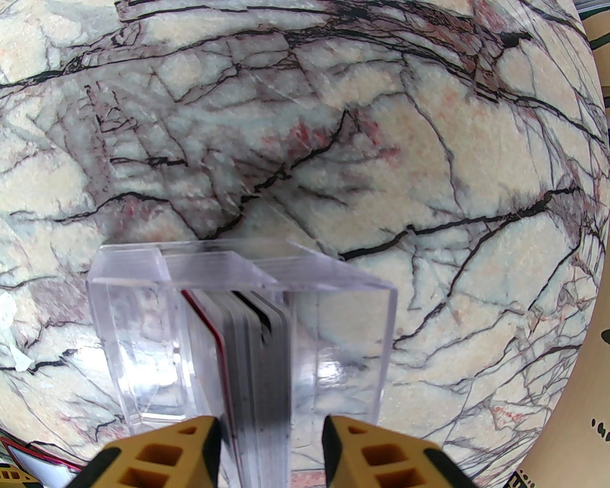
how far away is pixel <425, 455> from the camera in this shot
0.055 metres
I'd like the distance from the camera to pixel <289, 8>.
0.123 metres
From this vantage point, how far off is pixel <79, 209>?
0.135 metres
Please determine whether pixel <208, 159> is closer to the camera than pixel <408, 328>.
Yes
Check the photo: how much farther is pixel <458, 449> than pixel <433, 142>?
0.052 metres
If I drew a straight line from pixel <79, 209> to pixel <289, 8>, how long would it be?
0.143 metres
If you stretched a string from pixel <425, 455> straight to pixel <208, 159>, how long would it be?
0.135 metres
